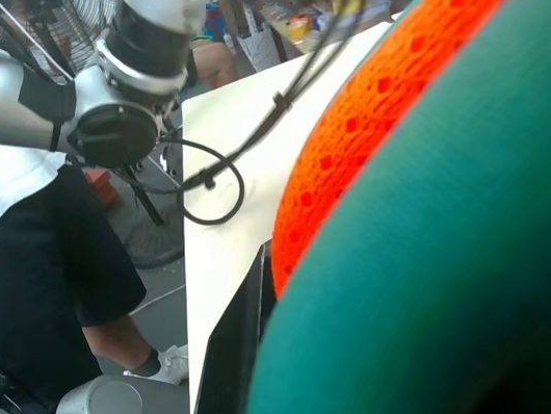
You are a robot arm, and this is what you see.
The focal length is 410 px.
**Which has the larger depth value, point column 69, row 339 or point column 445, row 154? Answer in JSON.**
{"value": "point column 69, row 339"}

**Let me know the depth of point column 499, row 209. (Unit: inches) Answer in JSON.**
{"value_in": 1.8}

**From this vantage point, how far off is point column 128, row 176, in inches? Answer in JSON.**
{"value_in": 13.7}

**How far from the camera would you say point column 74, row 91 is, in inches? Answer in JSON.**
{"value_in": 11.9}

